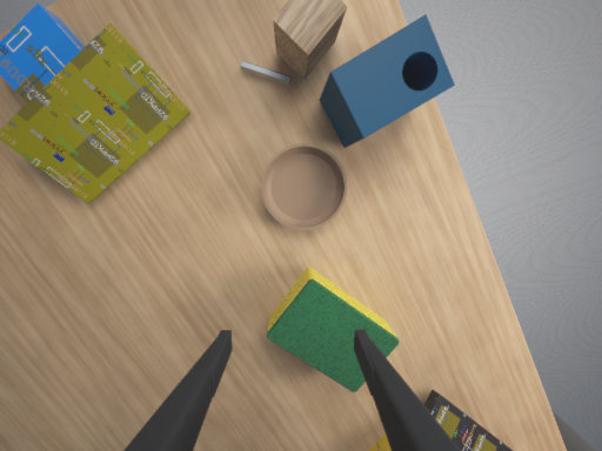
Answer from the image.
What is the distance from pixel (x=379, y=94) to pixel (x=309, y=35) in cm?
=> 6.4
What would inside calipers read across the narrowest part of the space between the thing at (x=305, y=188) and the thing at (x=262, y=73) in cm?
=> 5.2
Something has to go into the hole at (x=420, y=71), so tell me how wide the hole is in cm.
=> 2.4
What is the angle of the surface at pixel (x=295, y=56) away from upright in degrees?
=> 0
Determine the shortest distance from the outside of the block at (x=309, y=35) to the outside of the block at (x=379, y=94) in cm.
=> 2.1
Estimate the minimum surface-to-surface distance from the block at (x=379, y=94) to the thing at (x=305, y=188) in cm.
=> 1.4
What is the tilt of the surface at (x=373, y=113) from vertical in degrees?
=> 90
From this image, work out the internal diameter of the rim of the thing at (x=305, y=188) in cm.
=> 7.3
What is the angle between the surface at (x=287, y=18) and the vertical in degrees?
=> 90
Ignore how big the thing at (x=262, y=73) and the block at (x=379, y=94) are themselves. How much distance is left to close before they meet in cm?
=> 2.9
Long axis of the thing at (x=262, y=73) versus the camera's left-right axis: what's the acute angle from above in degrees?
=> 16
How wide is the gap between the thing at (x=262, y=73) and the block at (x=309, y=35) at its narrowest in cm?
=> 0.7
